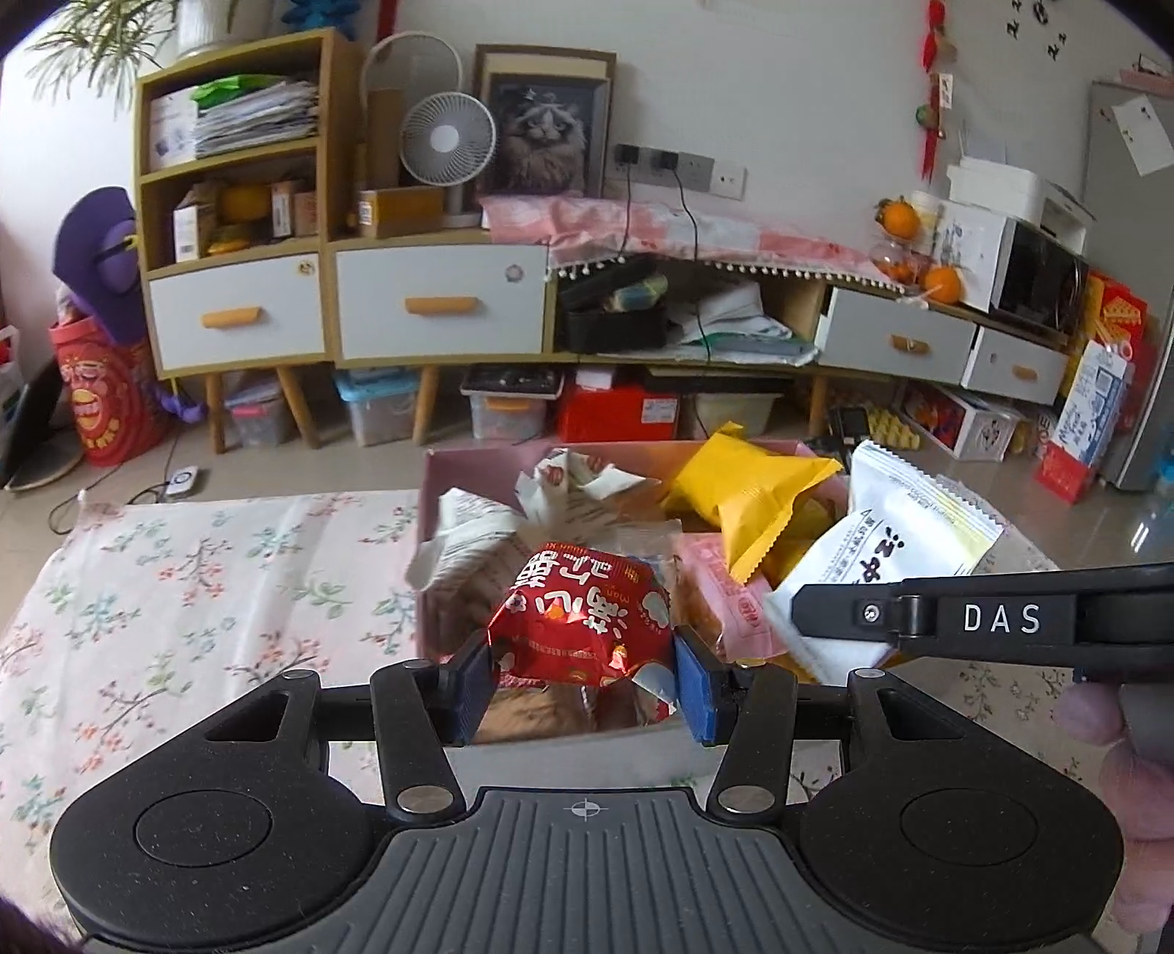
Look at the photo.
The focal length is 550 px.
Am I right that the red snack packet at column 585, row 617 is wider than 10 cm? No.
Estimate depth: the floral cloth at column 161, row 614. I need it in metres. I'd estimate 0.232 m.
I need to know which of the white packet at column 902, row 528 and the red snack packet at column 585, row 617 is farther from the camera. That would be the white packet.
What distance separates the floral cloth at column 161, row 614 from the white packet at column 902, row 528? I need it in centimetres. Straight line: 35.2 cm.
